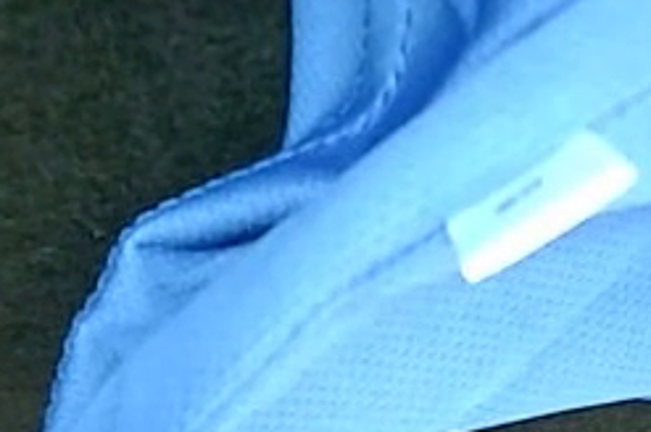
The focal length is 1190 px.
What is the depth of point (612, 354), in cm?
17.0
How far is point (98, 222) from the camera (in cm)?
15.9
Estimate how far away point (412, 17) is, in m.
0.136
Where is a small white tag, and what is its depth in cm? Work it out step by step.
Pixel: (538, 196)
Opposite edges: (456, 261), (618, 152)
Apparent size = √((618 − 456)² + (261 − 152)²) = 195 px
True size ≈ 2.2 cm
Distance from the camera = focal length × true size ÷ apparent size = 1190 × 2.2 ÷ 195 = 13.4 cm
